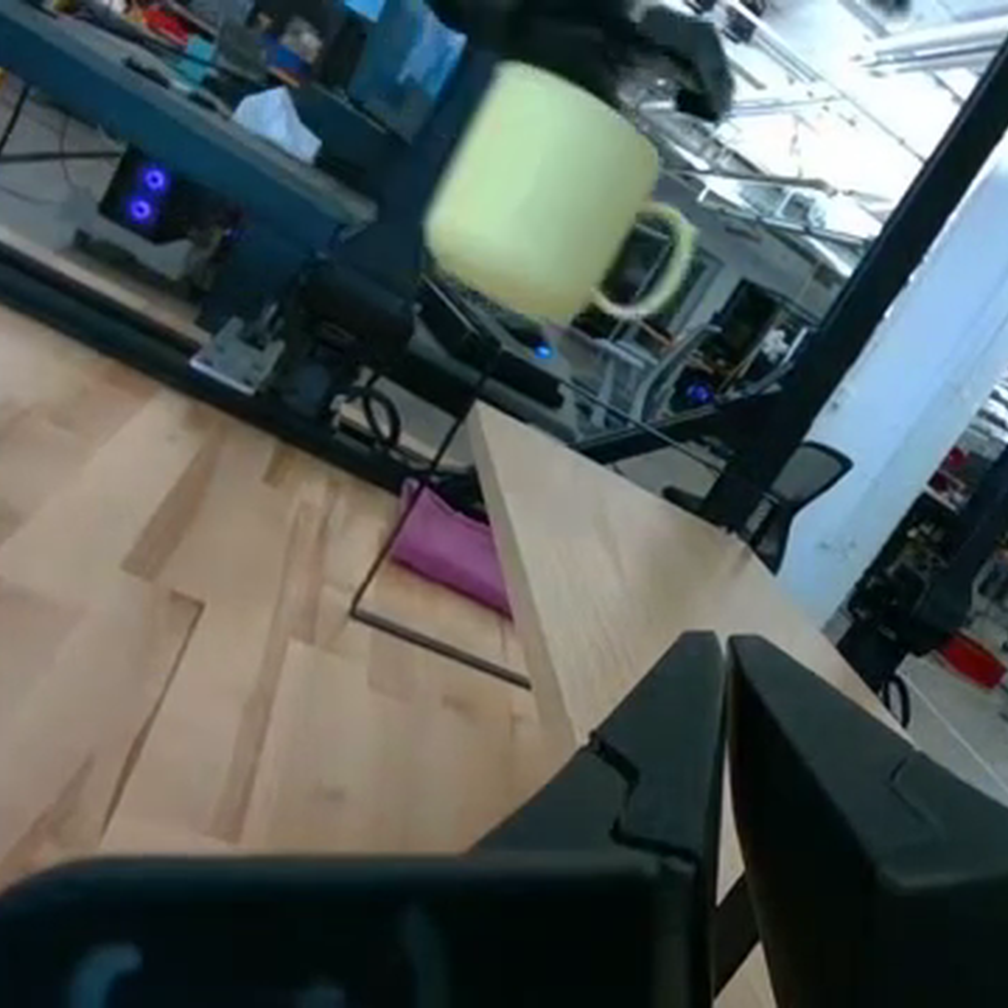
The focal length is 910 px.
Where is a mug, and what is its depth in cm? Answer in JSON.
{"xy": [553, 177], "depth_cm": 39.7}
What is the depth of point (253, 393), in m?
0.699
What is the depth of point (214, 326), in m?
0.782
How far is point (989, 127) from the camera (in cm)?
72.1
